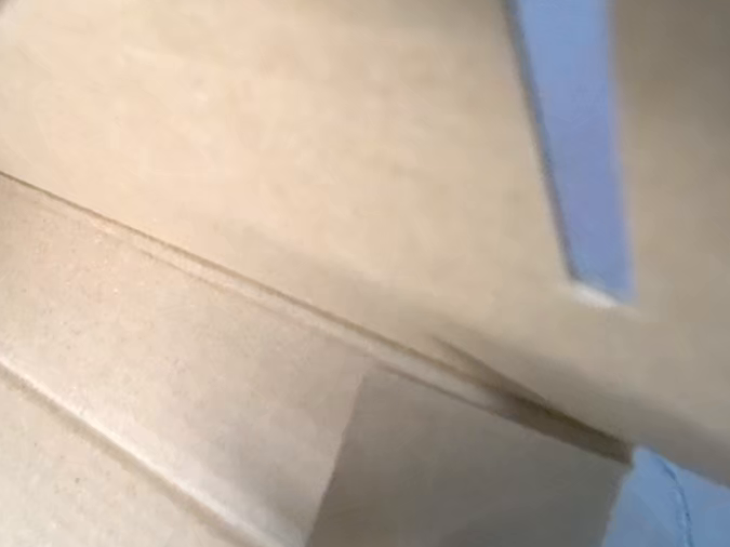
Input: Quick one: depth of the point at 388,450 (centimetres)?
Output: Roughly 14.3 cm.
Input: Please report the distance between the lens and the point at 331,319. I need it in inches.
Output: 6.1 in.
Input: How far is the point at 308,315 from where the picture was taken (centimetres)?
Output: I'd say 15.7 cm.
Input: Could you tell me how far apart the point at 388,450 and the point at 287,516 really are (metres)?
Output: 0.026 m or so.
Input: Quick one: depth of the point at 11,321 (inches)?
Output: That's 6.9 in.
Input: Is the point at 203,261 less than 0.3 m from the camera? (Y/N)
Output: Y
